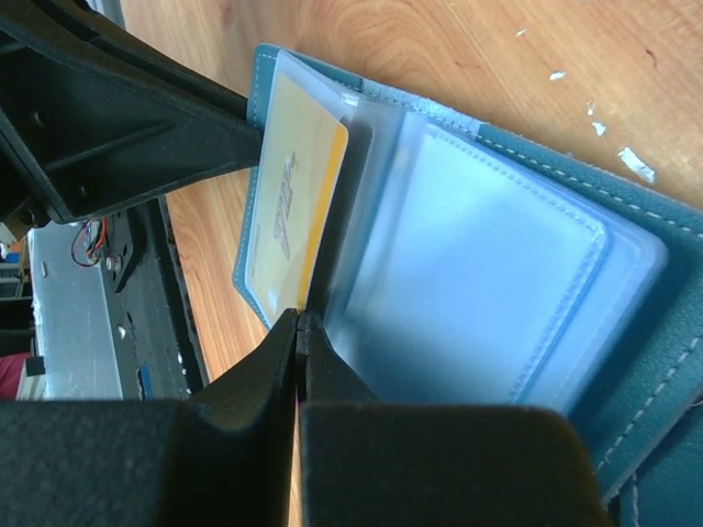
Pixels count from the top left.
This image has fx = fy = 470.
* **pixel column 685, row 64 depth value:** 8.8cm.
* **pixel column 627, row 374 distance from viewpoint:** 8.1cm.
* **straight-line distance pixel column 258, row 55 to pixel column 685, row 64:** 12.4cm.
